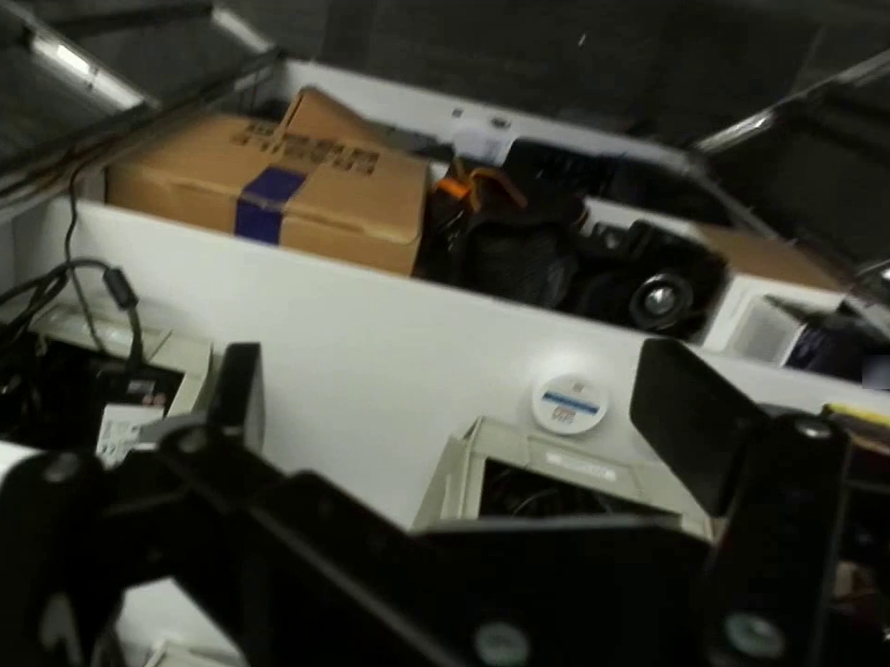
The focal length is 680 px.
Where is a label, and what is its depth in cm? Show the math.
Position in the image: (576, 464)
Endpoints: (546, 456), (617, 476)
Size in the image = √((617 − 546)² + (476 − 456)²) = 74 px
Real size ≈ 5.9 cm
Depth = focal length × real size ÷ size in the image = 680 × 5.9 ÷ 74 = 54.2 cm
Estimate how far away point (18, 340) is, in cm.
55.3
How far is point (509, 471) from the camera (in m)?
0.561
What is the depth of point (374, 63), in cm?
155.1
